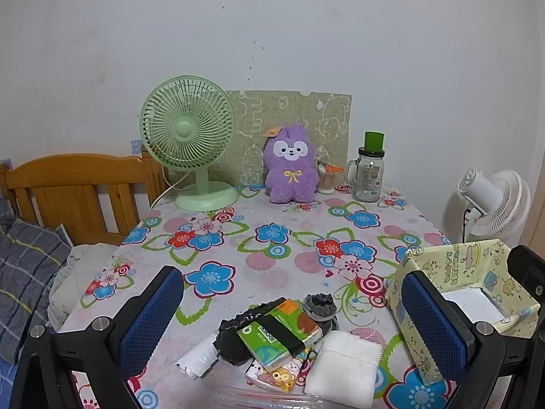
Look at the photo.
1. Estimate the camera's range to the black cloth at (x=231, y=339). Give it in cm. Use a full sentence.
The estimated depth of the black cloth at (x=231, y=339) from the camera is 24.4 cm.
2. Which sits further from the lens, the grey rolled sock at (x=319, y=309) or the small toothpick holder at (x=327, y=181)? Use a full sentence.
Comparing the grey rolled sock at (x=319, y=309) and the small toothpick holder at (x=327, y=181), the more distant object is the small toothpick holder.
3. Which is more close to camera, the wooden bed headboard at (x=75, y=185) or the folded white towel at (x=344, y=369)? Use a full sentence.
Of the wooden bed headboard at (x=75, y=185) and the folded white towel at (x=344, y=369), the one in front from the camera's view is the folded white towel.
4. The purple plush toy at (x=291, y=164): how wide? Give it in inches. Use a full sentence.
The breadth of the purple plush toy at (x=291, y=164) is about 5.3 in.
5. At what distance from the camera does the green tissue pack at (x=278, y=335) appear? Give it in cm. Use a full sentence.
The distance between the lens and the green tissue pack at (x=278, y=335) is 24.1 cm.
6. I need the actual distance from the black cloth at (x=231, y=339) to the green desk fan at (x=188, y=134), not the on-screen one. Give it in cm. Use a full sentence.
Taking depth into account, the black cloth at (x=231, y=339) and the green desk fan at (x=188, y=134) are 41.3 cm apart.
